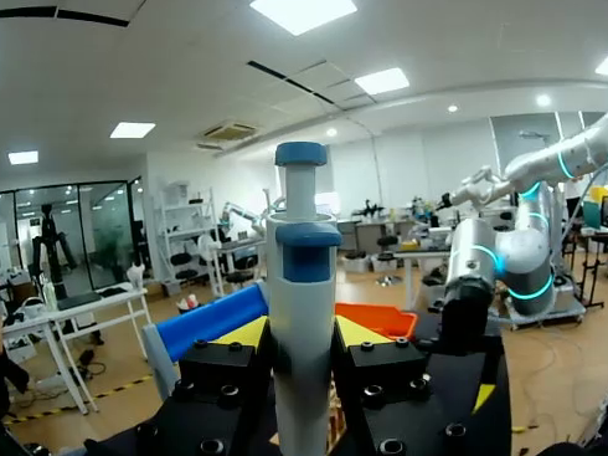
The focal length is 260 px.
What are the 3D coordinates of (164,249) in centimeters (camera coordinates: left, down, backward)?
(256.1, 40.3, -436.4)

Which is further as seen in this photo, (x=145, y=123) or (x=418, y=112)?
(x=418, y=112)

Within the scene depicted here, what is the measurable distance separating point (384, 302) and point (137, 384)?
254.3 centimetres

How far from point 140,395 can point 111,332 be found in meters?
1.54

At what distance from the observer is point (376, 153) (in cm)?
526.5

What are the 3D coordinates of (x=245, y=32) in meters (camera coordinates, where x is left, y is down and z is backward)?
(0.478, -1.594, -1.688)

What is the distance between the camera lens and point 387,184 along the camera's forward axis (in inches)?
206.66

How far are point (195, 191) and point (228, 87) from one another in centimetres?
291.1

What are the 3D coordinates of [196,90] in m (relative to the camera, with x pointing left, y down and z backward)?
(1.209, -1.550, -2.506)

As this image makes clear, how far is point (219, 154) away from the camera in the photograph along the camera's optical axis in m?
5.38

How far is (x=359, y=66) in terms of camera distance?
248.7 cm

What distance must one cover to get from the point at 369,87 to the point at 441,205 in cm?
196.3

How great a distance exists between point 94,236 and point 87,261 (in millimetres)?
558

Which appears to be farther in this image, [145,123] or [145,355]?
[145,123]

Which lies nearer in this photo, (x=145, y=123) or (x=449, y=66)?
(x=449, y=66)

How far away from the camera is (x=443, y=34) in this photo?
68.23 inches

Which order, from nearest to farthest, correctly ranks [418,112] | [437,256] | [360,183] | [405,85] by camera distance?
[437,256], [405,85], [418,112], [360,183]

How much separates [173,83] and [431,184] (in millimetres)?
4726

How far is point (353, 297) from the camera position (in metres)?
3.05

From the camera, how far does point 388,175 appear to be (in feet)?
17.08

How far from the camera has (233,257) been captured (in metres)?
3.46

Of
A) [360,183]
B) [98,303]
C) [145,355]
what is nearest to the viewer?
[98,303]

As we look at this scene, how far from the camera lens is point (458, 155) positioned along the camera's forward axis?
442.0 cm
